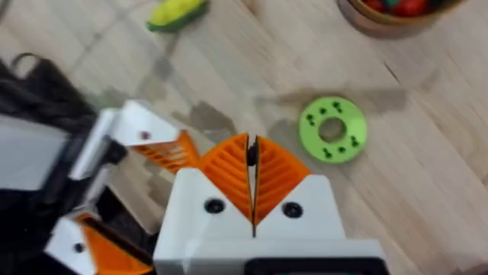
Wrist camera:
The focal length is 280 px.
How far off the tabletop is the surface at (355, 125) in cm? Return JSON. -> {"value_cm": 2.0}
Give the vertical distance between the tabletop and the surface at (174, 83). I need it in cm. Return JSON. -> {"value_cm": 0.0}
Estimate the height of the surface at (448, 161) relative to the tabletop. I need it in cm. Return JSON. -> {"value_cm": 0.0}
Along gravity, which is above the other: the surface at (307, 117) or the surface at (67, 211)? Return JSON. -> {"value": "surface at (67, 211)"}
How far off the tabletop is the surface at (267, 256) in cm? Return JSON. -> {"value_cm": 33.1}
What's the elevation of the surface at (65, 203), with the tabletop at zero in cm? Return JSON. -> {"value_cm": 19.1}
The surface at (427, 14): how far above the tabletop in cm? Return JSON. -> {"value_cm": 4.4}
